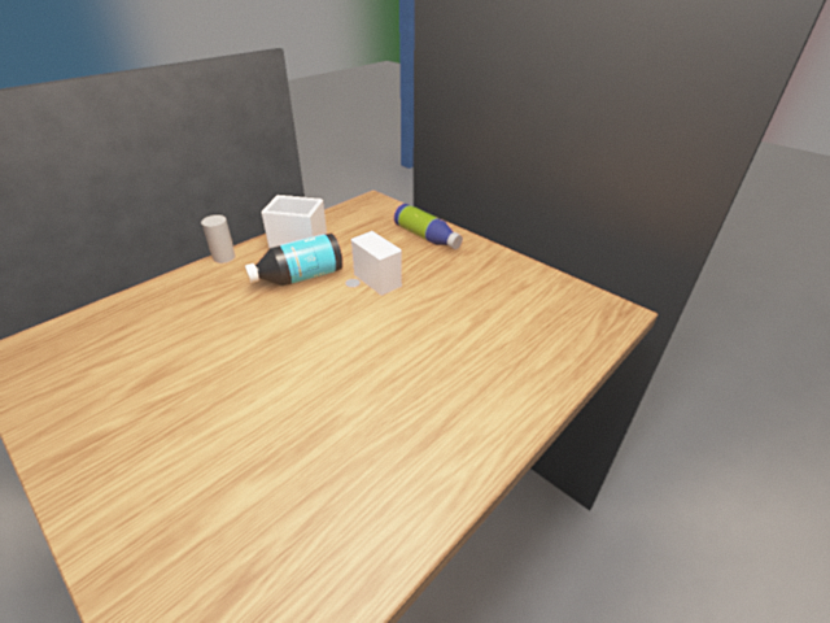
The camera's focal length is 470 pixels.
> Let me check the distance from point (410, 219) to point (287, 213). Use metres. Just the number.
0.242
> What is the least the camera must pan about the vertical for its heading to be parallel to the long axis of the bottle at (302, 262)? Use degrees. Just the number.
61
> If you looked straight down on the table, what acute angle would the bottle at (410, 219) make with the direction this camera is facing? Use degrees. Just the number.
44
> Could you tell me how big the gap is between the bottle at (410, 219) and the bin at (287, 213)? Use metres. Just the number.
0.141
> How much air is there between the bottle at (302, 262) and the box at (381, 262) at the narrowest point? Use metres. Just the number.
0.018
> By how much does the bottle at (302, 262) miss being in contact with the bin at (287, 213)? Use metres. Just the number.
0.019
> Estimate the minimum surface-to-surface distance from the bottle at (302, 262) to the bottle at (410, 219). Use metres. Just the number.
0.167
